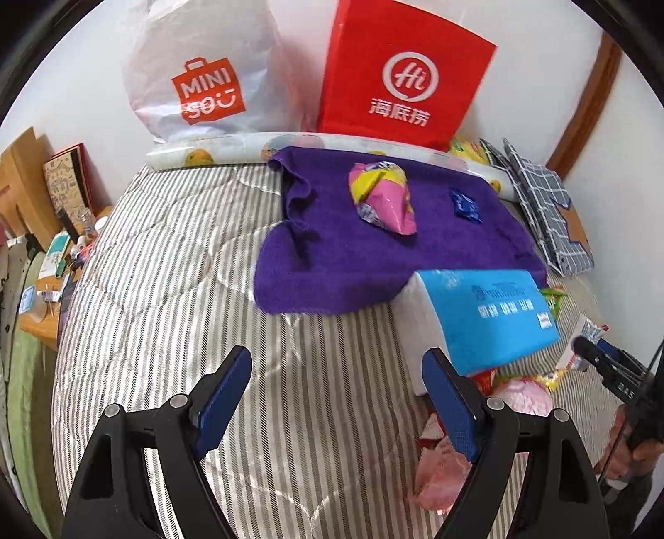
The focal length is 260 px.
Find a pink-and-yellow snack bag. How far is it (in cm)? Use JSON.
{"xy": [384, 197], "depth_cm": 23.6}
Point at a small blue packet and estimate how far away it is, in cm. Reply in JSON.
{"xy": [465, 205], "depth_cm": 32.6}
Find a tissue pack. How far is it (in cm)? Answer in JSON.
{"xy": [494, 315], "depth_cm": 17.0}
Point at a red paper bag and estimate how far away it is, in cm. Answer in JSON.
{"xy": [398, 74], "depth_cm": 27.0}
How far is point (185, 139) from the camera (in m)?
0.267
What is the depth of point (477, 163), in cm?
37.8
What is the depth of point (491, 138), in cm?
47.4
